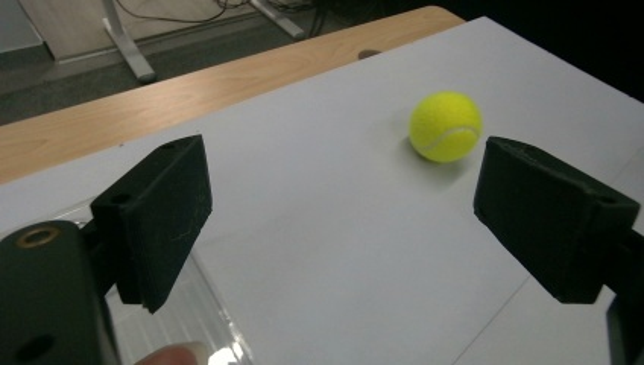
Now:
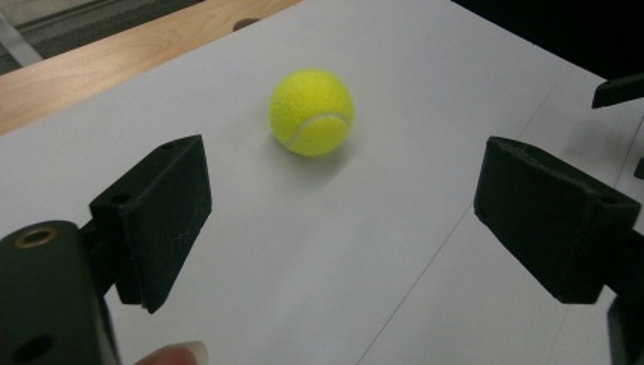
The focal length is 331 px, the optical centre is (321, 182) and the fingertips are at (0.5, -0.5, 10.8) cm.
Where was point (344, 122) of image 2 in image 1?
[475, 136]
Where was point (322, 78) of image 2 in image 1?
[462, 99]
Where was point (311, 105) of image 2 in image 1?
[455, 119]
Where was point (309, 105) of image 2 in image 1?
[453, 118]
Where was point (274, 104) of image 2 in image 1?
[419, 114]
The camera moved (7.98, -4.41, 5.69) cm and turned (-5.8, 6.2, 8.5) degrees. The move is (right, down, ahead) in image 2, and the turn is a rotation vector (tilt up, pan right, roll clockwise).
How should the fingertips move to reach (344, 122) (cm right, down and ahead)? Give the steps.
In image 1: (475, 136)
Lens distortion: small
Without the rotation = (475, 136) rotated by (5.8, -6.2, -8.5) degrees = (426, 85)
Disparity in x = 426 - 344 = 82 px
Pixels from centre = 426 - 321 = 105 px
Depth = (focal length × move right - pixels from centre × move ahead) / disparity = (331 × 7.98 - 105 × 5.69) / 82 = (2641.38 - 597.45) / 82 = 2043.93 / 82 = 24.9 cm
Right of the camera = (x - centre x) × depth / focal length = (344 - 321) × 24.9 / 331 = 1.7 cm
Down from the camera = (y - centre y) × depth / focal length = (122 - 182) × 24.9 / 331 = -4.5 cm
From the fingertips = (right, down, depth) - fingertips = (1.7, -4.5, 24.9) - (0.5, -0.5, 10.8) = (1.2, -4.0, 14.1) cm
If I closed now, would that point be between the fingertips? no
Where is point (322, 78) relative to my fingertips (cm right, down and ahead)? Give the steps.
In image 1: (462, 99)
Lens distortion: small
Without the rotation = (462, 99) rotated by (5.8, -6.2, -8.5) degrees = (409, 49)
Disparity in x = 409 - 322 = 87 px
Pixels from centre = 409 - 321 = 88 px
Depth = (focal length × move right - pixels from centre × move ahead) / disparity = (331 × 7.98 - 88 × 5.69) / 87 = (2641.38 - 500.72) / 87 = 2140.66 / 87 = 24.6 cm
Right of the camera = (x - centre x) × depth / focal length = (322 - 321) × 24.6 / 331 = 0.1 cm
Down from the camera = (y - centre y) × depth / focal length = (78 - 182) × 24.6 / 331 = -7.7 cm
From the fingertips = (right, down, depth) - fingertips = (0.1, -7.7, 24.6) - (0.5, -0.5, 10.8) = (-0.4, -7.2, 13.8) cm
If I closed now, would that point be between the fingertips? no
